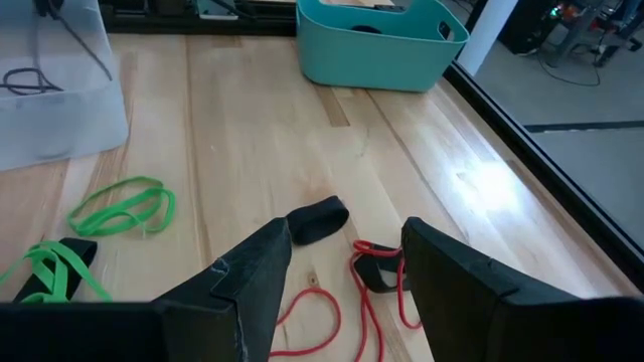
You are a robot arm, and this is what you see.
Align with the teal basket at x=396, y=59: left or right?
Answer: Right, I think.
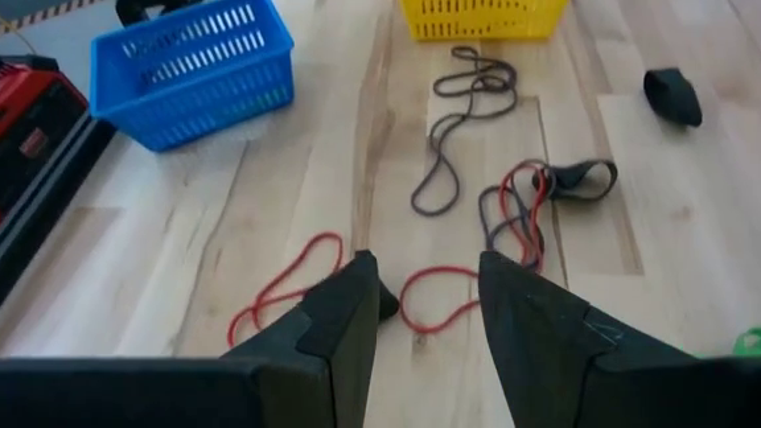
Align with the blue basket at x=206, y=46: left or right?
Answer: Left, I think.
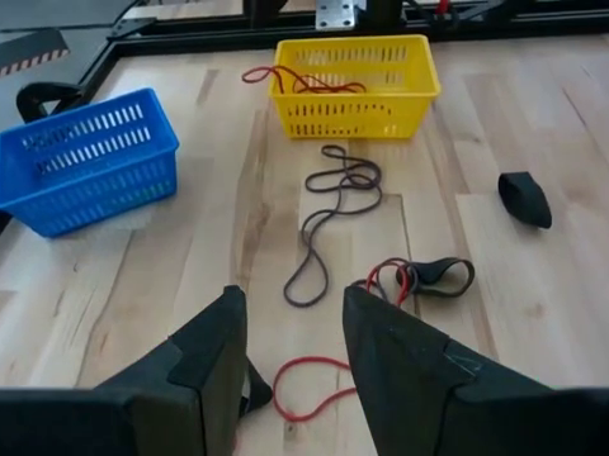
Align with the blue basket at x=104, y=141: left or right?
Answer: Left, I think.
